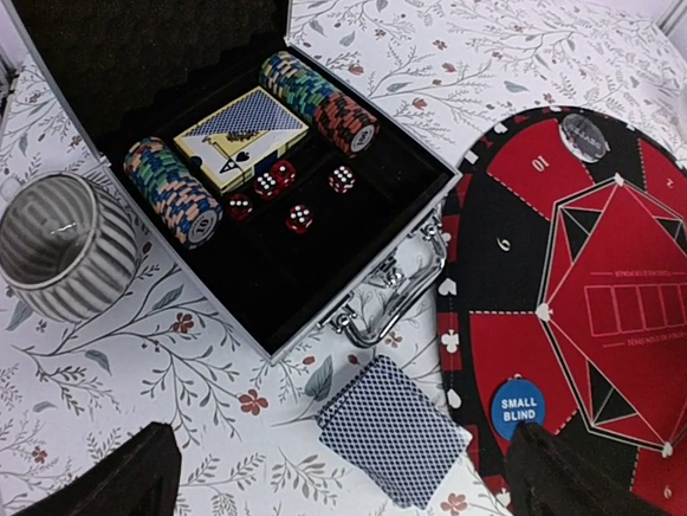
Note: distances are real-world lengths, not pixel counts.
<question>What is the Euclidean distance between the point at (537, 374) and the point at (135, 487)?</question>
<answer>29.6 cm</answer>
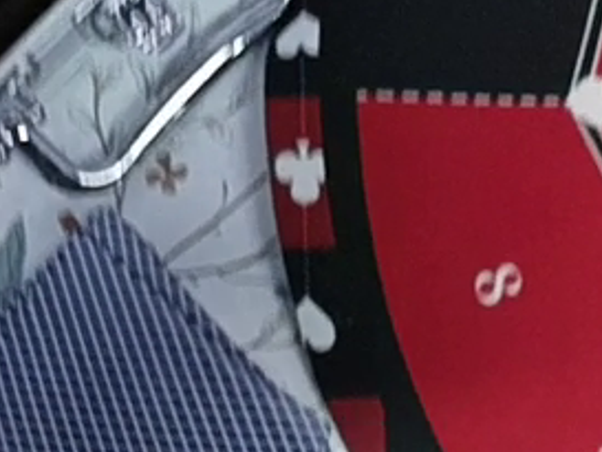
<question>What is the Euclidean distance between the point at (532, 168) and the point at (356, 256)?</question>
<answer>5.9 cm</answer>
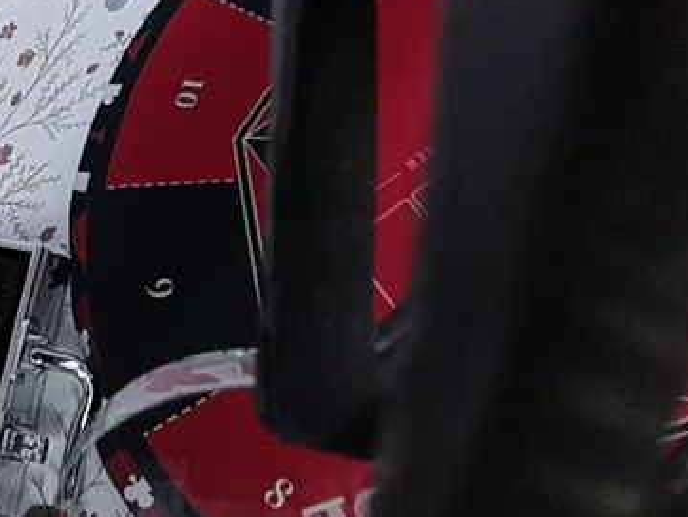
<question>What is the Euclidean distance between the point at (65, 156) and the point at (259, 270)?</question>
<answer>14.9 cm</answer>
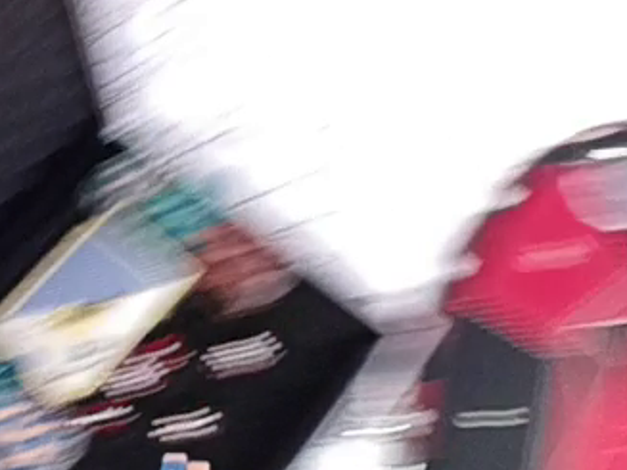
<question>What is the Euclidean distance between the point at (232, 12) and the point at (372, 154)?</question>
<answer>15.3 cm</answer>
